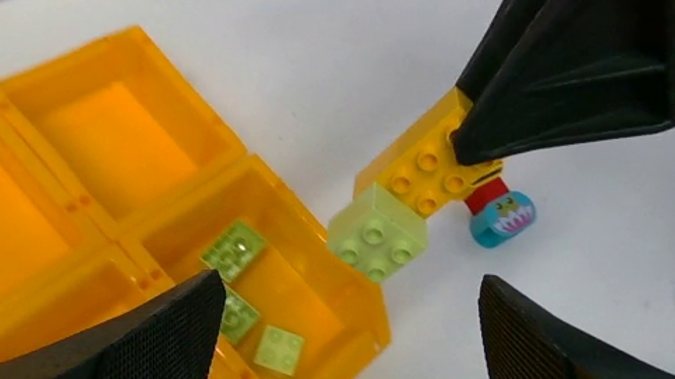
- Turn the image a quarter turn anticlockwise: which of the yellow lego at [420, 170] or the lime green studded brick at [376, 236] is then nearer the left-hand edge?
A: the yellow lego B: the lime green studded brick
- A
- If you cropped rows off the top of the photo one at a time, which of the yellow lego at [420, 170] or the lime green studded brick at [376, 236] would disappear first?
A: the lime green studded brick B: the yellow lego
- B
